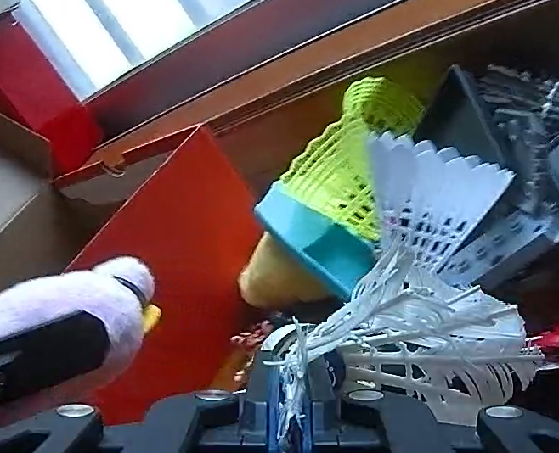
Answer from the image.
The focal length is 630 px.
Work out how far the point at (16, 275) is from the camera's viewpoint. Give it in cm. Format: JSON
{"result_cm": 53.6}
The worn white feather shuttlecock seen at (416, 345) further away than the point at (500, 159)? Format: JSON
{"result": false}
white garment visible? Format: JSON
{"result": false}
